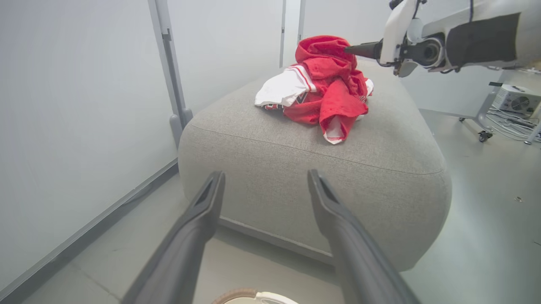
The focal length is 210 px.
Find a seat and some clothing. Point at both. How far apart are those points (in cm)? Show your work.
Seat: pixel (296, 169), depth ~ 35.9 cm
Clothing: pixel (329, 84), depth ~ 37.5 cm
Gap across the image ~ 16.4 cm
Depth gap = 37.5 - 35.9 = 1.6 cm
Total distance = sqrt(gap across the image**2 + depth gap**2) = sqrt(16.4**2 + 1.6**2) = 16.5 cm
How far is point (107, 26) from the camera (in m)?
0.466
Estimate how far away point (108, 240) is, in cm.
55.4
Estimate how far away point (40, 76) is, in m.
0.373
